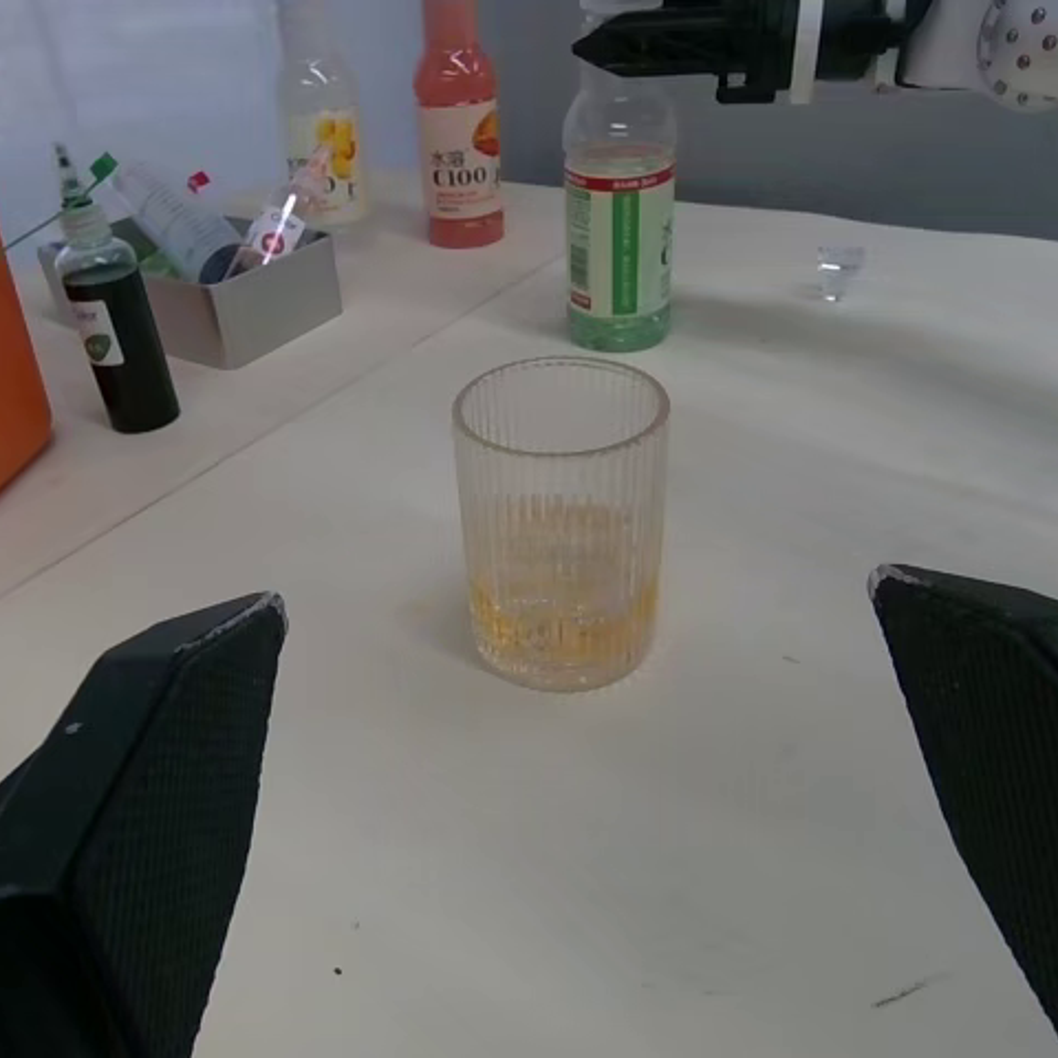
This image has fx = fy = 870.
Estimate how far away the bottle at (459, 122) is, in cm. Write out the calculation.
Real size ≈ 5.7 cm
Edges: (422, 126), (497, 120)
Size in pixels = √((497 - 422)² + (126 - 120)²) = 75 px
Depth = focal length · real size / size in pixels = 870 · 5.7 / 75 = 66.1 cm
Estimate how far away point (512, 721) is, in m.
0.291
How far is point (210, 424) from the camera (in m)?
0.475
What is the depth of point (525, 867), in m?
0.245
